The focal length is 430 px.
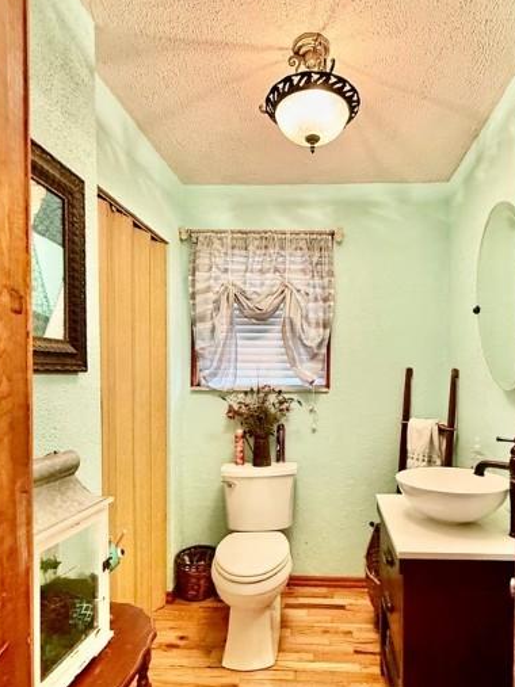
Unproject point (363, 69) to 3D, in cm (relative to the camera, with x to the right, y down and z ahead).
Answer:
(41, -100, 169)

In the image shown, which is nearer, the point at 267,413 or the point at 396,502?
the point at 396,502

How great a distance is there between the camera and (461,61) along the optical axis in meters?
1.59

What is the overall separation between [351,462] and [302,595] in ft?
2.74

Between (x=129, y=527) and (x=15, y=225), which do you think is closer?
(x=15, y=225)

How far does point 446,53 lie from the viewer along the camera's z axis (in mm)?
1555

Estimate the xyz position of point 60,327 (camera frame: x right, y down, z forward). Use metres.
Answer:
(-0.56, -0.03, 1.35)

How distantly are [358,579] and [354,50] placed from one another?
2648 mm

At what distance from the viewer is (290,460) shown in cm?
262

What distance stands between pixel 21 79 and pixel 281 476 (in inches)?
86.6

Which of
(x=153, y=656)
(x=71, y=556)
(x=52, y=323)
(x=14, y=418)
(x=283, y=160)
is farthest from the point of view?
(x=283, y=160)

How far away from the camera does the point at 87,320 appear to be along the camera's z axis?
58.8 inches

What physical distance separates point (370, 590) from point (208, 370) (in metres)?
1.58

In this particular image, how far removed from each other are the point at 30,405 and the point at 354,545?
8.11 ft

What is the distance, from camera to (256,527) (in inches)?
93.6

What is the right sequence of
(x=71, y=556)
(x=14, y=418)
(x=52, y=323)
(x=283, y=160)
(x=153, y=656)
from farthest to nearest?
(x=283, y=160) → (x=153, y=656) → (x=52, y=323) → (x=71, y=556) → (x=14, y=418)

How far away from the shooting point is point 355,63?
1.66 m

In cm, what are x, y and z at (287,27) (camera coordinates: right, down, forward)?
(11, -100, 152)

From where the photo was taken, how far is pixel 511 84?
1.67m

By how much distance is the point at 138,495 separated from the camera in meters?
2.09

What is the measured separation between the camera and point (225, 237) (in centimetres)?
276

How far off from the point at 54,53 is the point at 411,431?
2.15 meters

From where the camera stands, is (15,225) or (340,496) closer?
(15,225)
